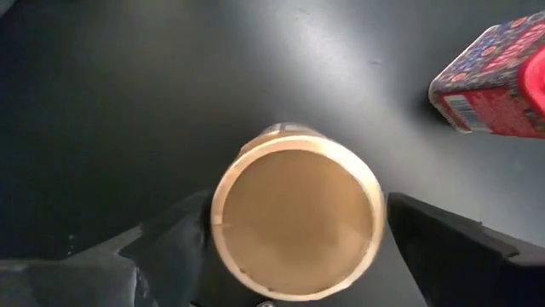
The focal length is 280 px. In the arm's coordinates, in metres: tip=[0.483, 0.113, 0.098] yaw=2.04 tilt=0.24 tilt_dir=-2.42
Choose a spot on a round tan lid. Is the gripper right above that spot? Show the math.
Round tan lid: at (296, 223)
Spot straight below the gripper: (300, 202)
Offset right in the image ≈ -0.003 m
Offset up in the image ≈ -0.001 m
Image right, in the arm's axes = (cos(yaw), sin(yaw)) = (cos(2.04), sin(2.04)) = (-0.452, 0.892)
Image up, in the arm's axes = (-sin(yaw), cos(yaw)) = (-0.892, -0.452)
Move = offset right · image right + offset up · image up = -0.003 · (-0.452, 0.892) + (-0.001) · (-0.892, -0.452) = (0.002, -0.002) m
New position = tip + move = (0.483, 0.113) + (0.002, -0.002) = (0.485, 0.111) m
Length of the move = √(0.002² + (-0.002)²) = 0.003 m
Lined up (within 0.02 m)? 0.003 < 0.02, so yes
